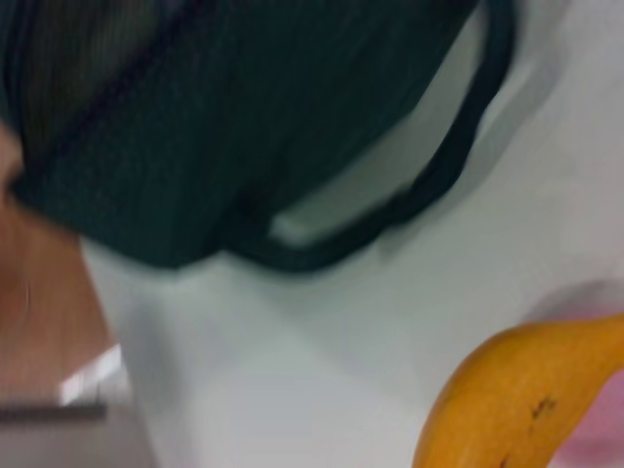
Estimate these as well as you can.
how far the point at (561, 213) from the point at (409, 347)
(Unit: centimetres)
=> 9.9cm
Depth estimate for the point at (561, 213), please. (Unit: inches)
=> 11.2in
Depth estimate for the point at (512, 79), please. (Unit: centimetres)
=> 29.2cm
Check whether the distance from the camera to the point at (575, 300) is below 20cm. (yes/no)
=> No
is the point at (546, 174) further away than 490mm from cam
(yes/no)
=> No
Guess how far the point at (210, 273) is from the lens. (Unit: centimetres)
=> 34.6cm
